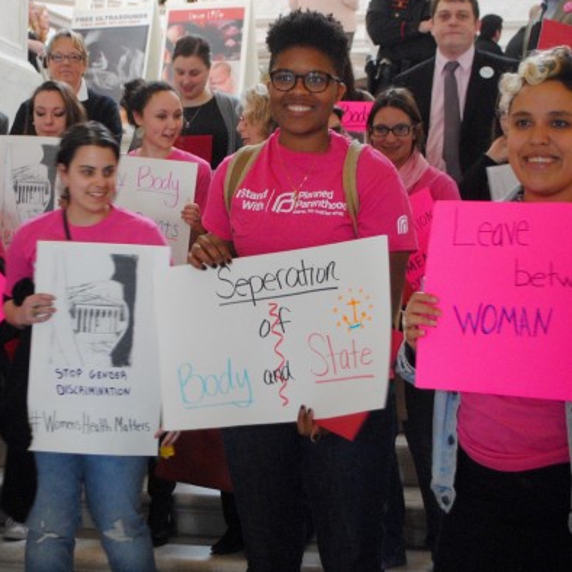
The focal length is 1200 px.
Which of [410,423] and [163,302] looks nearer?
[163,302]

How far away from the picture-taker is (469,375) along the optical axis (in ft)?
8.01

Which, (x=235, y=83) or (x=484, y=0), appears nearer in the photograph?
(x=235, y=83)

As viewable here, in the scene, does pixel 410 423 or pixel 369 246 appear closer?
pixel 369 246

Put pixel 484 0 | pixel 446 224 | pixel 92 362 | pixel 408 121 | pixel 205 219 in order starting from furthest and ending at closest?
pixel 484 0
pixel 408 121
pixel 92 362
pixel 205 219
pixel 446 224

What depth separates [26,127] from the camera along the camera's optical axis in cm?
516

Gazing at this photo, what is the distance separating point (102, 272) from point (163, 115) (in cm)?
127

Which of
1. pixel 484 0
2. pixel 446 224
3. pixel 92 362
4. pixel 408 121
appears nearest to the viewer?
pixel 446 224

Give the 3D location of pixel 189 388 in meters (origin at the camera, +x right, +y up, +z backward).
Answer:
(-0.24, -0.26, -3.05)

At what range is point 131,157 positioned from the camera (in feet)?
15.3

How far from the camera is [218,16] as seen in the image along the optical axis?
1080 cm

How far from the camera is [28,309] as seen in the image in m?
3.64

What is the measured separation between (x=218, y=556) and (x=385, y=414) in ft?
5.70

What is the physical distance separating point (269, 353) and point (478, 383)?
0.67m

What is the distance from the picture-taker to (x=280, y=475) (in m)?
2.94

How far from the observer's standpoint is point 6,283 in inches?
149

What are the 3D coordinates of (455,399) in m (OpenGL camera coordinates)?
(0.36, -0.24, -2.52)

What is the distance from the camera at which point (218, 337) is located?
302 cm

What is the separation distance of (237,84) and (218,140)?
504cm

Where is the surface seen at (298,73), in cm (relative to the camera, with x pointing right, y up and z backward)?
(3, 51, -288)

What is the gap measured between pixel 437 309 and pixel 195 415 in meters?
0.81

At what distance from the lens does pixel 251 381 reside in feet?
9.65

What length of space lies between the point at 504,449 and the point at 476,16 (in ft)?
12.2
